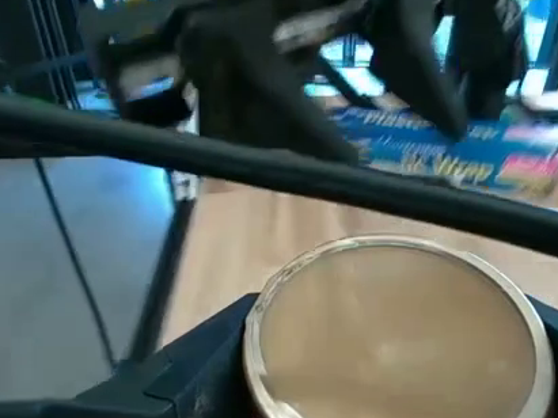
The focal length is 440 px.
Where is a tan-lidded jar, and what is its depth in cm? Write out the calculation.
Pixel: (394, 349)
Edge pixels: (242, 356), (551, 356)
Span in the image = 551 - 242 = 309 px
True span ~ 5.6 cm
Distance from the camera = focal length * true span / span in the image = 440 * 5.6 / 309 = 8.0 cm
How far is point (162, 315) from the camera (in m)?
0.328
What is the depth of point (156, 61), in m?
0.165
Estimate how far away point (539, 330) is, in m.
0.083
